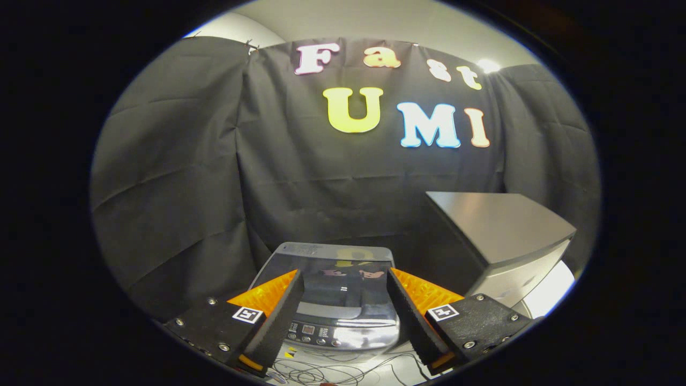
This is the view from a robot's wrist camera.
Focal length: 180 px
From the camera's point of view, is point 250,134 more than 200 centimetres away? no
Is point 303,257 nearer to the camera than point 261,112, or the other way round? point 303,257
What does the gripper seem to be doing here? It seems to be reaching toward the dark, shiny machine with buttons on its front.
nearer the camera? the spot seen at 327,268 or point 475,125 the spot seen at 327,268
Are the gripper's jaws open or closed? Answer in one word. Open
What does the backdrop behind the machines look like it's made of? Dark fabric
